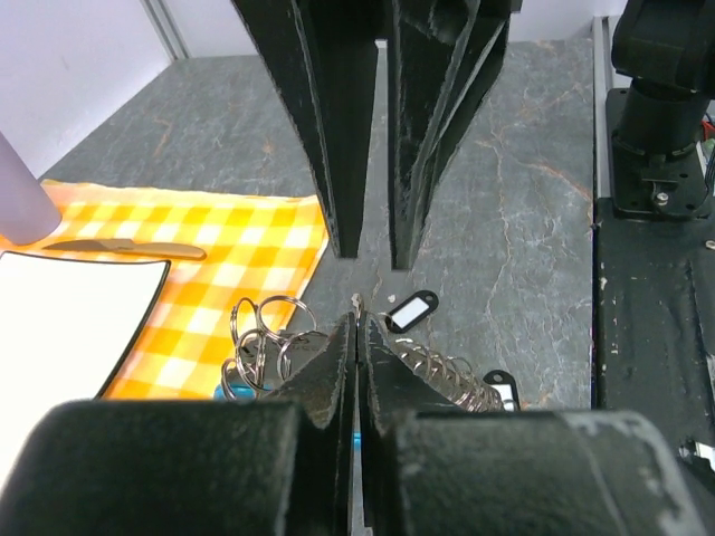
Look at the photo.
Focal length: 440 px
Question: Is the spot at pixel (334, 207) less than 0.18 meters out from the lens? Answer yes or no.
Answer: yes

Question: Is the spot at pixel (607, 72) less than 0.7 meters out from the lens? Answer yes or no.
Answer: yes

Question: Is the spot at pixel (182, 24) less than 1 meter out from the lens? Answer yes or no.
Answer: yes

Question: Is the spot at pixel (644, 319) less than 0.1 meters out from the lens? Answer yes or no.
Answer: no

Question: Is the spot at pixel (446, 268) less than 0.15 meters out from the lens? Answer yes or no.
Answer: no

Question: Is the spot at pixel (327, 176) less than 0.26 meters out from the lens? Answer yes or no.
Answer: yes

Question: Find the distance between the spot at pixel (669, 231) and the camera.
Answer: approximately 0.349 meters

